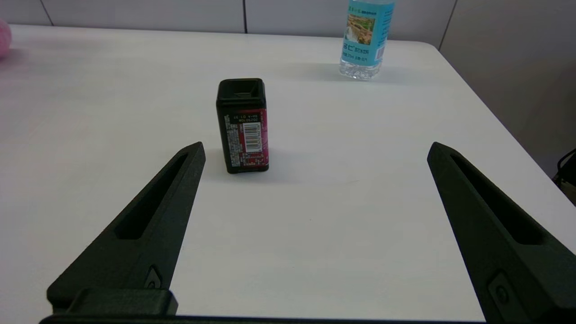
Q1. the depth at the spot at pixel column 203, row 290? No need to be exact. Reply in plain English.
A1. It's about 22 centimeters away.

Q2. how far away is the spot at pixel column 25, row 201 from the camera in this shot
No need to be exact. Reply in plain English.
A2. It's roughly 27 centimeters from the lens.

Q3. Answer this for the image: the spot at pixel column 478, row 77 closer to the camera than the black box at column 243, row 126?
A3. No.

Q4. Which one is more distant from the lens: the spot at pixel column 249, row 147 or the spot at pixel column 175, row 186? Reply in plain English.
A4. It's the spot at pixel column 249, row 147.

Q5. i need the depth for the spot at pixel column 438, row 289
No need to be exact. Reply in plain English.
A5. The camera is 22 centimeters from the spot at pixel column 438, row 289.

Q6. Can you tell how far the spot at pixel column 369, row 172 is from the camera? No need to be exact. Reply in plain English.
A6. Around 30 centimeters.

